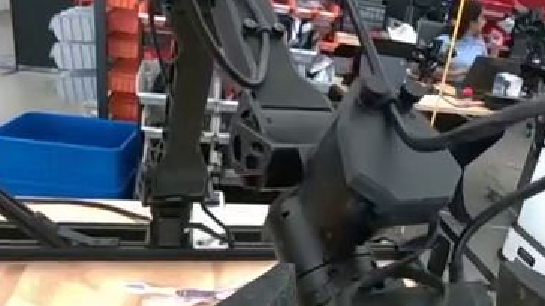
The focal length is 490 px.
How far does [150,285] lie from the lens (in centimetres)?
64.5

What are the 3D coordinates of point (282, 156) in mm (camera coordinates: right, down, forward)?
(7, 3, 287)

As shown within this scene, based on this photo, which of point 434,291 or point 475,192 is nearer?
point 434,291

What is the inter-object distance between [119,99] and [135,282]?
7.052ft

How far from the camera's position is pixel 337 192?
0.244 metres

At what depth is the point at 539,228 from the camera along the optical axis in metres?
2.239

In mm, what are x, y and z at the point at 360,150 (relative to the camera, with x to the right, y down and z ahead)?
(42, -1, 229)

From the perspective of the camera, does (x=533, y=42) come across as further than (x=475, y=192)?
No

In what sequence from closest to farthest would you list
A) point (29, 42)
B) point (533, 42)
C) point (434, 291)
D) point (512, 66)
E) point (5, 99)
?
1. point (434, 291)
2. point (533, 42)
3. point (512, 66)
4. point (5, 99)
5. point (29, 42)

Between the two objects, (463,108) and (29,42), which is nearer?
(463,108)

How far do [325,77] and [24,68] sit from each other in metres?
3.033

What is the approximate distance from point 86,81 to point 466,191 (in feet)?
8.049

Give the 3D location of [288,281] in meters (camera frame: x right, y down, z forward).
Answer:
(0.003, 0.026, 0.095)

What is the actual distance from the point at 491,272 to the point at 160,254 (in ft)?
6.903

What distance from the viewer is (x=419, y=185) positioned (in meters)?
0.228

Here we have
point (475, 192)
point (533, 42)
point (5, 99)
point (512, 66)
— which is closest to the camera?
point (533, 42)

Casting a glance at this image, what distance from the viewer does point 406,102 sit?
0.830ft

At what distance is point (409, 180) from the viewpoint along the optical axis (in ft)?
0.746

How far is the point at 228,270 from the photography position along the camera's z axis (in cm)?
69.2

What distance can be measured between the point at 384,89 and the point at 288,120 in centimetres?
8.6

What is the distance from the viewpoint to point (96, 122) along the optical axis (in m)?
2.427

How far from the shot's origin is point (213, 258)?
712 mm

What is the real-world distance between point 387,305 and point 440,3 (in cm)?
505.6
